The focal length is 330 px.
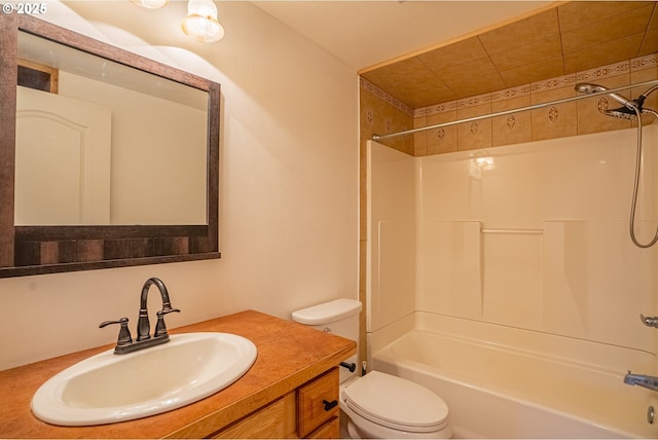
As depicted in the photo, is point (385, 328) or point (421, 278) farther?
point (421, 278)

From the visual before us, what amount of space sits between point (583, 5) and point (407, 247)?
174 cm

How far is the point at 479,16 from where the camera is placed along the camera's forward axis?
1614 mm

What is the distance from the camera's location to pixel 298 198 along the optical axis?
1739 mm

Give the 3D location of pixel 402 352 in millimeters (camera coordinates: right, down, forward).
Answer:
(532, 957, 2363)

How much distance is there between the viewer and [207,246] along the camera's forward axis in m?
1.29

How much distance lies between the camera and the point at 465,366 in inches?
92.8

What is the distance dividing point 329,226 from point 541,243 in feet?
4.86

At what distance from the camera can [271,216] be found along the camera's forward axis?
5.22 ft

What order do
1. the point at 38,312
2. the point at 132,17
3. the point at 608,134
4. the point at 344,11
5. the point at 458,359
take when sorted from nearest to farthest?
the point at 38,312
the point at 132,17
the point at 344,11
the point at 608,134
the point at 458,359

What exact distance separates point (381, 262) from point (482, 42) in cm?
145

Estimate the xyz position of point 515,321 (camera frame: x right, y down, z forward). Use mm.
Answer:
(1319, 716, 2307)

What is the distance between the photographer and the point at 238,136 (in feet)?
4.72

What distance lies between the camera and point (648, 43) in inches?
71.6

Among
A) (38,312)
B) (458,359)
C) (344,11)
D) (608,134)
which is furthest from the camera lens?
(458,359)

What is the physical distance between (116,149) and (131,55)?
1.07 ft

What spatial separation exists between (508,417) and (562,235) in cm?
121

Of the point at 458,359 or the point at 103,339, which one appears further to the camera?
the point at 458,359

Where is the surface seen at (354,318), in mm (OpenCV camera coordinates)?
(144, 560, 1861)

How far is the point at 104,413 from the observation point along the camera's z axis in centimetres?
66

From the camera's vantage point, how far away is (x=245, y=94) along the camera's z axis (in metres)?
1.48

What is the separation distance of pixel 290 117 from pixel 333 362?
121 cm
